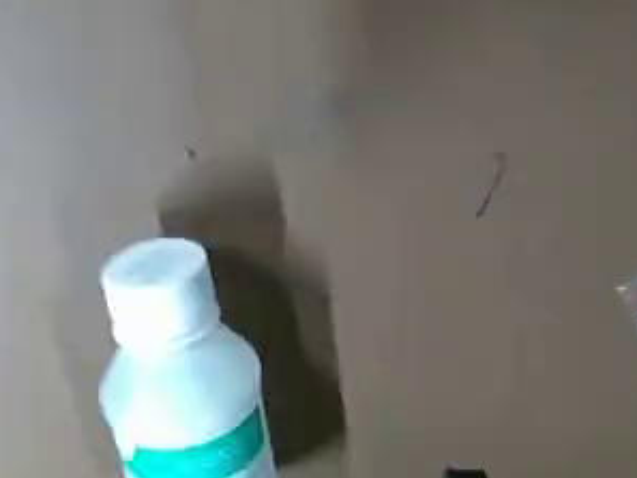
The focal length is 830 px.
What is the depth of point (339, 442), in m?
0.276
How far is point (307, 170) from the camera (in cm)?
23.7
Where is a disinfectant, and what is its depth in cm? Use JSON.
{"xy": [183, 419], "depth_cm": 22.3}
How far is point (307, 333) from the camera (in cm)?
25.9
